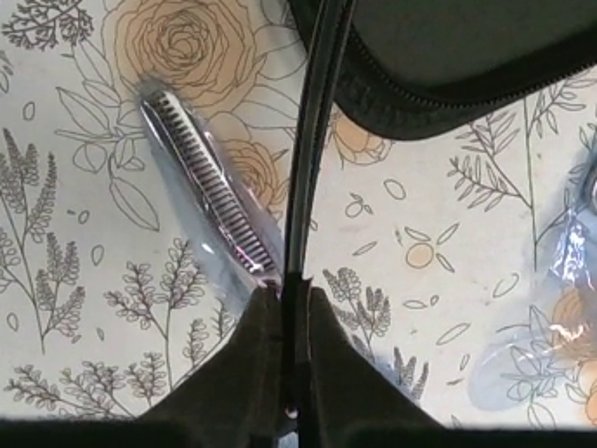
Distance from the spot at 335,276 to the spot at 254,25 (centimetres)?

8.4 centimetres

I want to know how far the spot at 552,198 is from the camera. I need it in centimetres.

21.7 centimetres

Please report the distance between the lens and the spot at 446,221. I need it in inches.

8.5 inches

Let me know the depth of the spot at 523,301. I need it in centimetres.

23.3 centimetres

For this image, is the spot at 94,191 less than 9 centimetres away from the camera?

no

